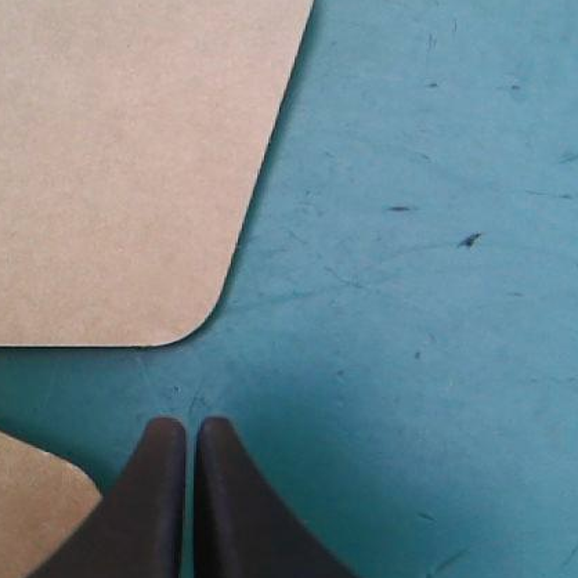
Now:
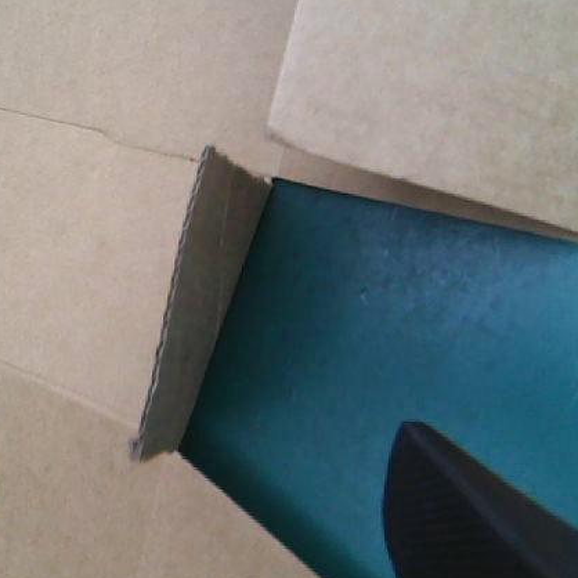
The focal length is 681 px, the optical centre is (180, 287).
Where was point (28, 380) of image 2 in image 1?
out of view
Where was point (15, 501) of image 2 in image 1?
out of view
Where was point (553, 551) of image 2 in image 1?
on the gripper
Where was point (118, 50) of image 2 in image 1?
out of view
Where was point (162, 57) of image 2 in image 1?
out of view
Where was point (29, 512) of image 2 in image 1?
out of view
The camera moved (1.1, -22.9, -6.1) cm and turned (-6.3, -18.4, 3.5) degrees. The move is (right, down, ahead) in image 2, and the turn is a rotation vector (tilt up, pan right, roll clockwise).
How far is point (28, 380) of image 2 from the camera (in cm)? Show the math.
Match in image 1: out of view, so can't triangulate
Depth ≈ 29.4 cm
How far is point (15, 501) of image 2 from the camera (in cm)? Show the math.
Match in image 1: out of view, so can't triangulate
Depth ≈ 29.6 cm
